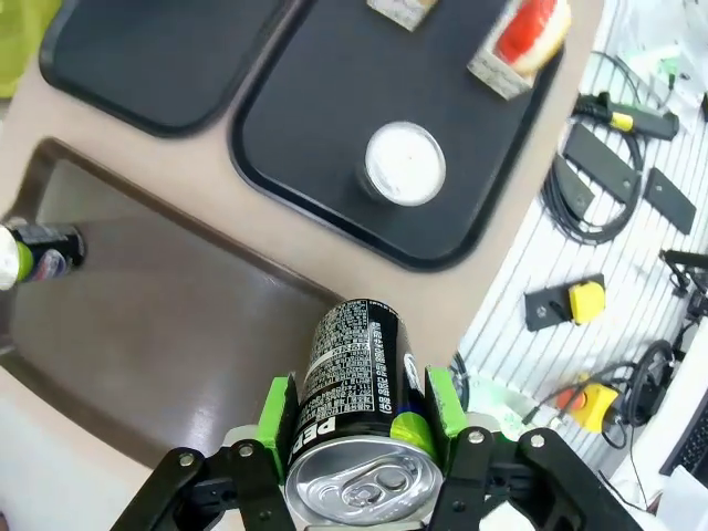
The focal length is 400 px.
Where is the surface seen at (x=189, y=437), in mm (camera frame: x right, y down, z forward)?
(-195, 173, 404)

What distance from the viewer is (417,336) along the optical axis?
41.3 cm

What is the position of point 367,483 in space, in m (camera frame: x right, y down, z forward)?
(0.002, 0.056, 0.104)

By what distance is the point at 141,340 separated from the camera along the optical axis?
1.229 feet

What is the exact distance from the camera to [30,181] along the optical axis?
0.313 meters

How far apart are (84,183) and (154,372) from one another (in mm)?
215

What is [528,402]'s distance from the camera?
23.61 inches

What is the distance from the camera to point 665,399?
2.010 feet

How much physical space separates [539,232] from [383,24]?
0.382m

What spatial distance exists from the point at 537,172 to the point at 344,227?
217 millimetres

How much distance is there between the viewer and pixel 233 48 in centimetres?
32.9

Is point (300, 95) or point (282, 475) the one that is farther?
point (300, 95)

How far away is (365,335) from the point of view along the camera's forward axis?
0.150 m

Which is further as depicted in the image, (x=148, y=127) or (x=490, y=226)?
(x=490, y=226)

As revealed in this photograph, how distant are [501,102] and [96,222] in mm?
438

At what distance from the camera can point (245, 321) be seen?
0.384 m

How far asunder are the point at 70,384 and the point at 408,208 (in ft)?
1.427

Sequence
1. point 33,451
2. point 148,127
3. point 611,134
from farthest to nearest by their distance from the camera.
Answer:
point 611,134 > point 33,451 > point 148,127

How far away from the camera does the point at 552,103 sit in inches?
14.83

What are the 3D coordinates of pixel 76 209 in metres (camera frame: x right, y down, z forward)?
(-0.297, -0.079, 0.339)

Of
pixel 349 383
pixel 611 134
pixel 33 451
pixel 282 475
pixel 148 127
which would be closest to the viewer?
pixel 282 475

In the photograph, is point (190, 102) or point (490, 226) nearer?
point (190, 102)

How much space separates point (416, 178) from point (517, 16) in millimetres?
212
